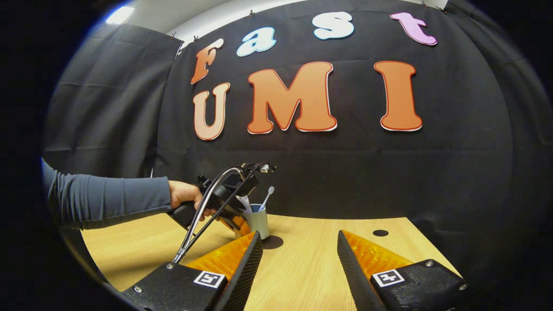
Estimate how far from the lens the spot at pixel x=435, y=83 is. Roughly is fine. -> Around 0.36 m.
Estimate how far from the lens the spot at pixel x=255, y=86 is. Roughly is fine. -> Around 0.68 m.
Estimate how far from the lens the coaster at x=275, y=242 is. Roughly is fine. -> Around 0.46 m.
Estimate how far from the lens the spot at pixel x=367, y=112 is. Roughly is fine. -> Around 0.50 m.
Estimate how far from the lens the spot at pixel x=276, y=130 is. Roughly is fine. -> Around 0.65 m.
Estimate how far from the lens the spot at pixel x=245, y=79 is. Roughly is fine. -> Around 0.71 m.
